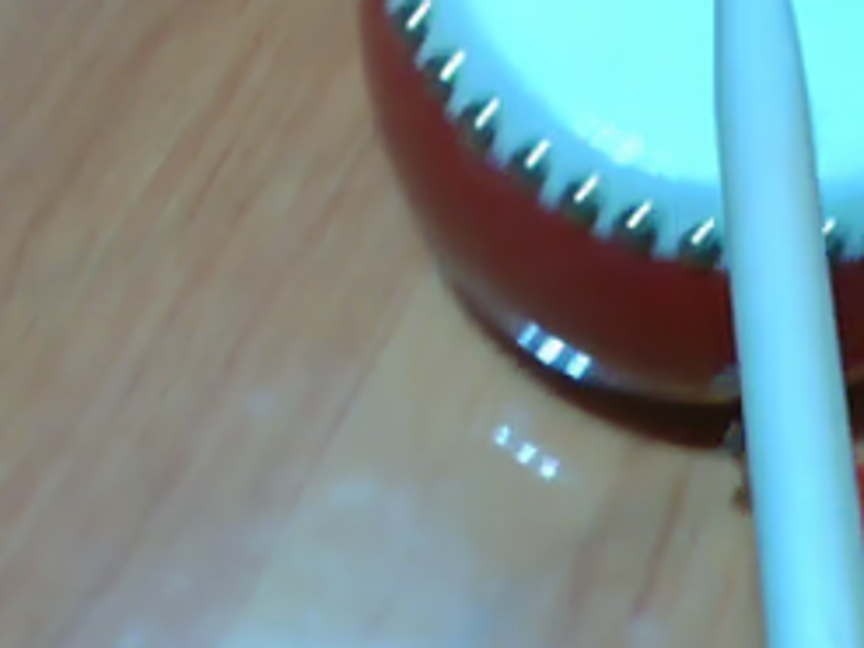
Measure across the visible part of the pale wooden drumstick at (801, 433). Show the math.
Actual size ≈ 1.3 cm
Endpoints: (747, 440), (848, 428)
Size in the image = √((848 - 747)² + (440 - 428)²) = 102 px
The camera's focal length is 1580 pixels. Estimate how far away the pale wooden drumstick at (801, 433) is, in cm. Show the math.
Depth = focal length × actual size / size in the image = 1580 × 1.3 / 102 = 20.1 cm
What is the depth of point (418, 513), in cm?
41.8
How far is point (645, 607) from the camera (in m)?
0.413
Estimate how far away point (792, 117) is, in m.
0.228
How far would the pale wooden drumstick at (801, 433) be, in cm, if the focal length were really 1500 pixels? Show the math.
Depth = focal length × actual size / size in the image = 1500 × 1.3 / 102 = 19.1 cm
